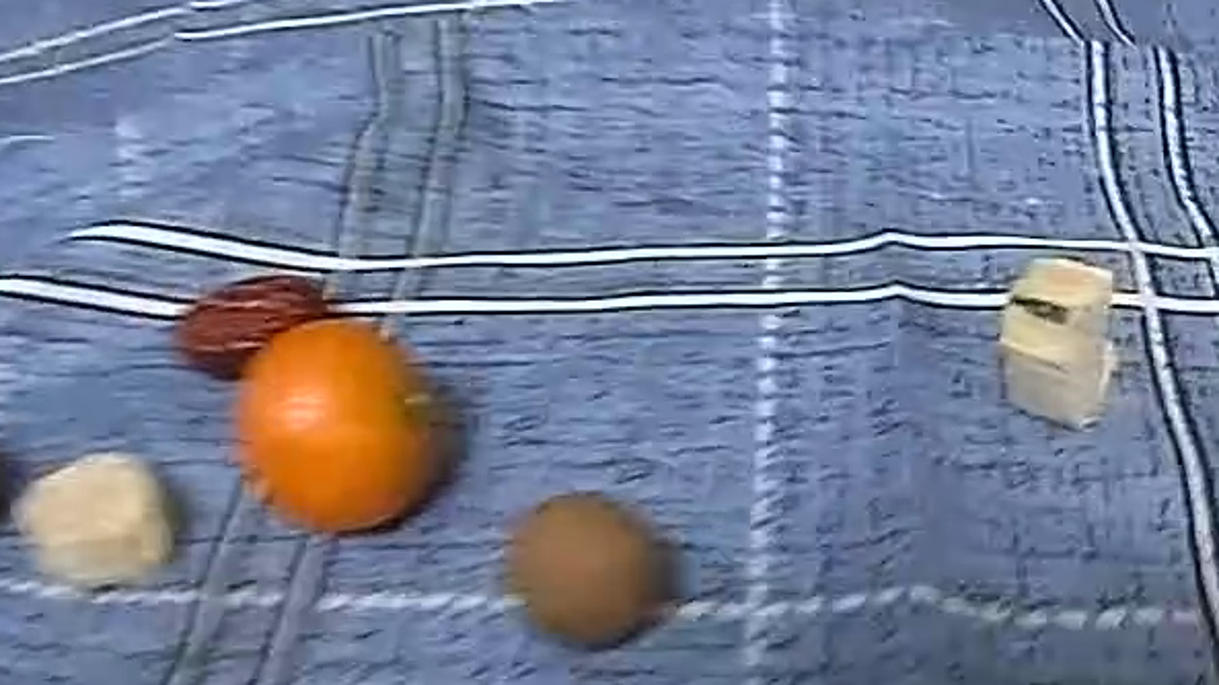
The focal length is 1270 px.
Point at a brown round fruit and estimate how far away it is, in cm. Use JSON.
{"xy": [584, 564], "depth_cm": 16.0}
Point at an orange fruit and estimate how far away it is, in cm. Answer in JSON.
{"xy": [331, 406], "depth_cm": 17.5}
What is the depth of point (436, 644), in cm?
17.3
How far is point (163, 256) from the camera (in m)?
0.234
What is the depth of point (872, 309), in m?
0.207
